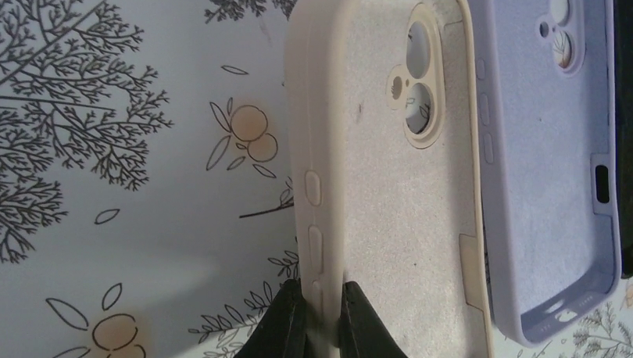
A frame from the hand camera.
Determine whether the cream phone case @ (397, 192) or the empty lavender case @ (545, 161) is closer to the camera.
I'd say the cream phone case.

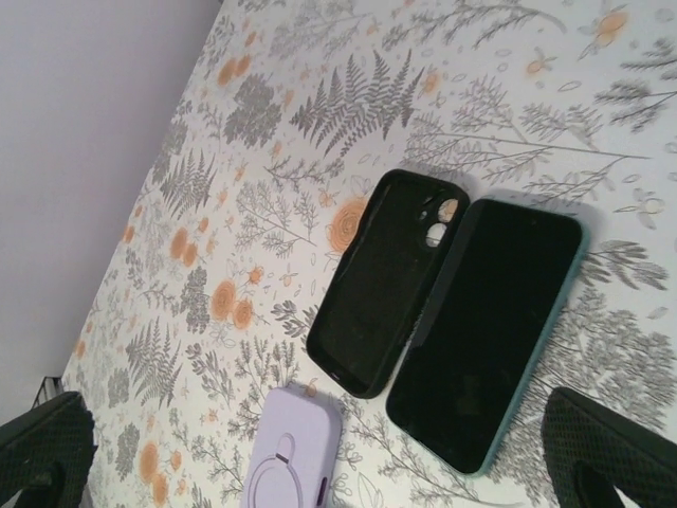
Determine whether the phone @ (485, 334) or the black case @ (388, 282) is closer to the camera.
I'd say the phone.

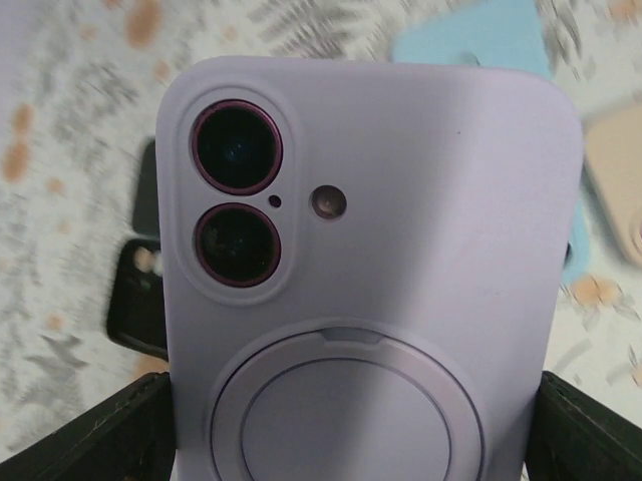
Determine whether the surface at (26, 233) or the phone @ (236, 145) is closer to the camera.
I'd say the phone @ (236, 145).

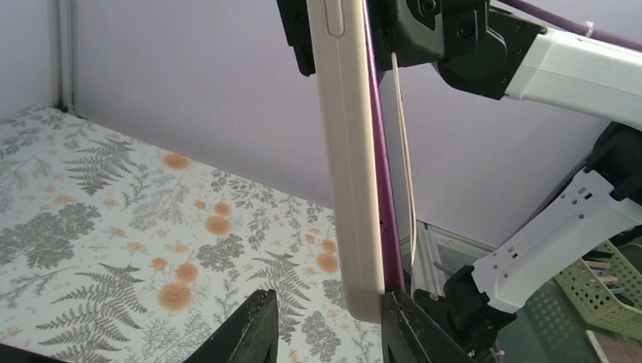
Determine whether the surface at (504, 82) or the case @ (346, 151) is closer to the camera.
I'd say the case @ (346, 151).

